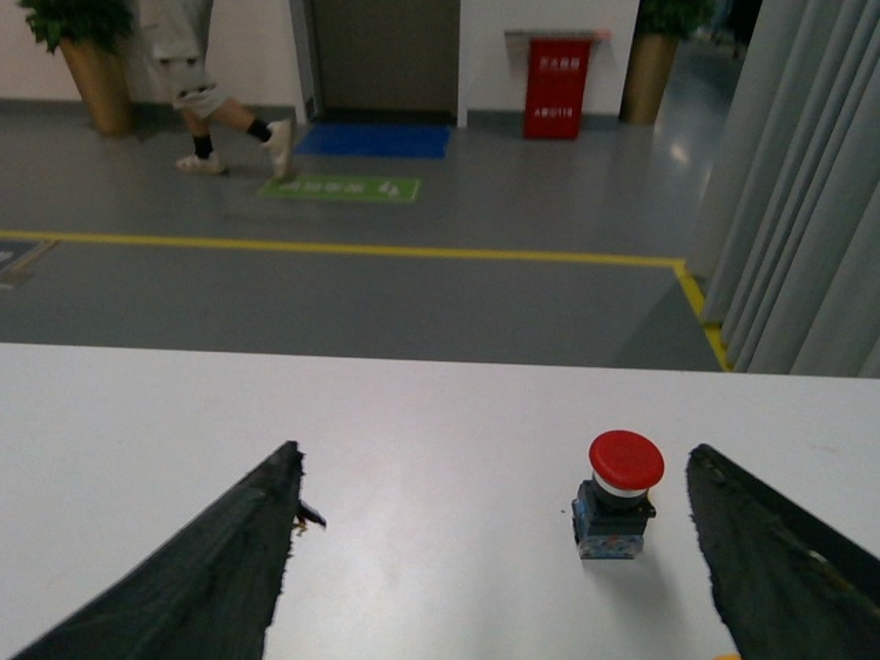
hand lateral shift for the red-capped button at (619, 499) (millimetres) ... 83 to the right
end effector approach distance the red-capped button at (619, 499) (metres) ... 0.13
